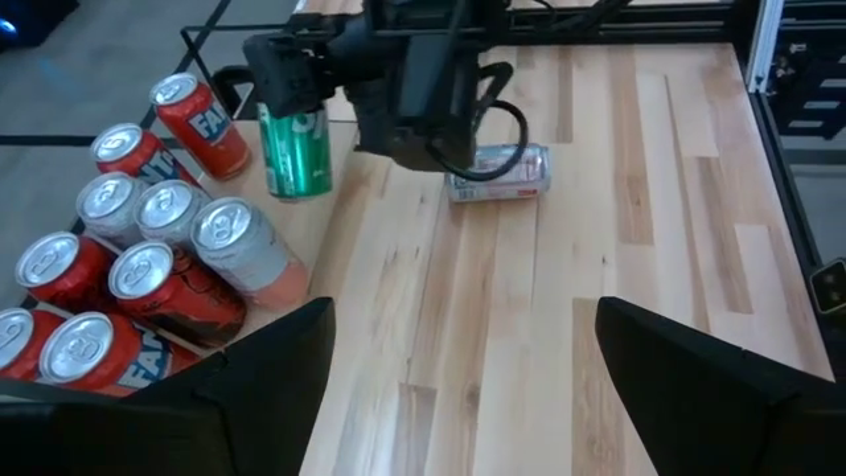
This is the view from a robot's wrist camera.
the green can located at (295, 134) vertical alignment error from the gripper axis, hand camera - up 2.2 centimetres
the green can located at (295, 134) horizontal offset from tool tip - left 10.9 centimetres
fingertips to the green can located at (295, 134) along approach axis - 22.8 centimetres
sideways alignment to the silver can located at (107, 198) - left 31.0 centimetres
